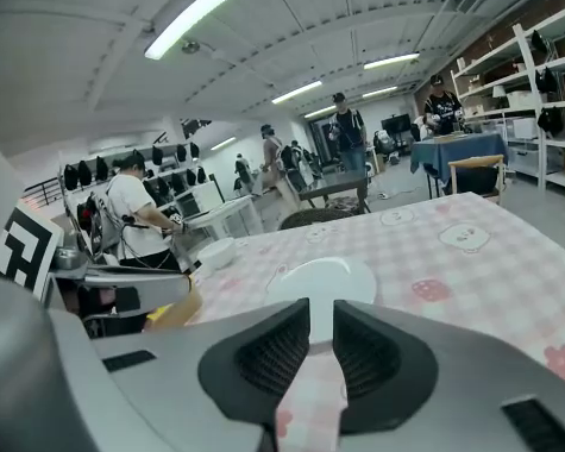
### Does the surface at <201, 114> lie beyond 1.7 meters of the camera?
Yes

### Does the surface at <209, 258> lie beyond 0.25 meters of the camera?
Yes

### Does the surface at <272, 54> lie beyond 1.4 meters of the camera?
Yes

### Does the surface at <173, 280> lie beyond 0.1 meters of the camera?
Yes

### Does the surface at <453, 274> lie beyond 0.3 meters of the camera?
No

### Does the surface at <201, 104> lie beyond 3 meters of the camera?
Yes

